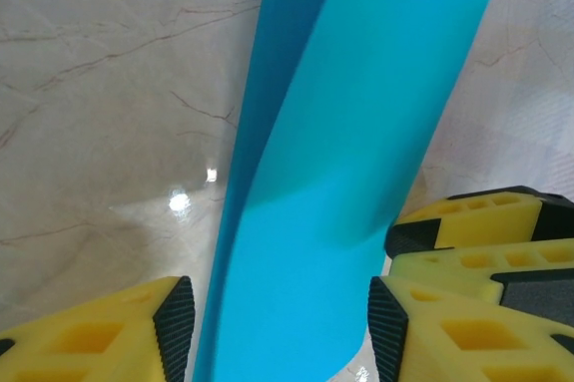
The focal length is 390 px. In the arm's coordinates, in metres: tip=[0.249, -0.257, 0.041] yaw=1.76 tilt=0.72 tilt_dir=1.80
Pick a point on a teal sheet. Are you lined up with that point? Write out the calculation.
Teal sheet: pixel (369, 17)
Where the gripper would land if lowered straight down: (229, 253)
Gap right in the image ≈ 0.049 m
Gap up in the image ≈ 0.058 m
Image right, in the arm's axes = (cos(yaw), sin(yaw)) = (cos(1.76), sin(1.76)) = (-0.188, 0.982)
Image up, in the arm's axes = (-sin(yaw), cos(yaw)) = (-0.982, -0.188)
Move = gap right · image right + gap up · image up = 0.049 · (-0.188, 0.982) + 0.058 · (-0.982, -0.188) = (-0.066, 0.037) m
New position = tip + move = (0.249, -0.257) + (-0.066, 0.037) = (0.183, -0.220) m
Length of the move = √((-0.066)² + 0.037²) = 0.076 m
Lined up (within 0.02 m)? 0.076 ≥ 0.02, so no
